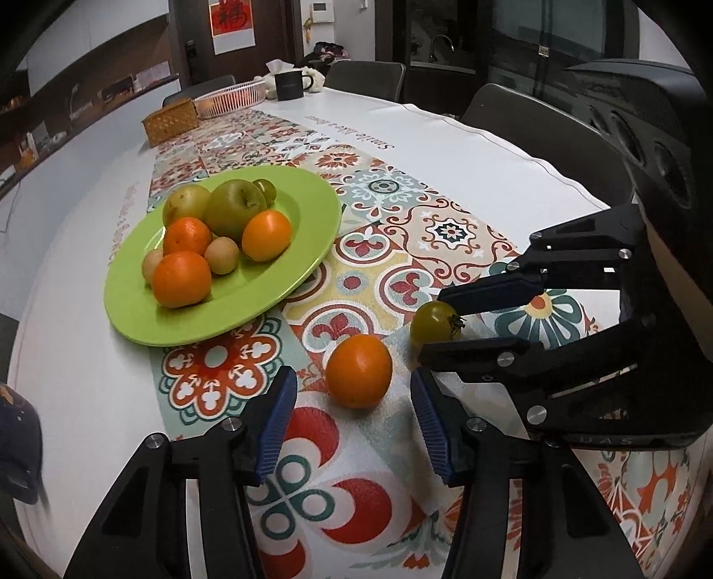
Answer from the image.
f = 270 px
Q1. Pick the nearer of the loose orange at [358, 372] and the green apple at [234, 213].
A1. The loose orange.

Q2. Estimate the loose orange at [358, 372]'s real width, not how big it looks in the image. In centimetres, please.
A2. 3.1cm.

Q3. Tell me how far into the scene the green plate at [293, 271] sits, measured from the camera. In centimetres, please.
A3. 16.3cm.

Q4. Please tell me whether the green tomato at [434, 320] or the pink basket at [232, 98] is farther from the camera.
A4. The pink basket.

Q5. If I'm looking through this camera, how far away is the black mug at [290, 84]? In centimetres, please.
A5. 60.9cm.

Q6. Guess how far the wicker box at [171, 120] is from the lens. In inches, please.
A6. 19.9in.

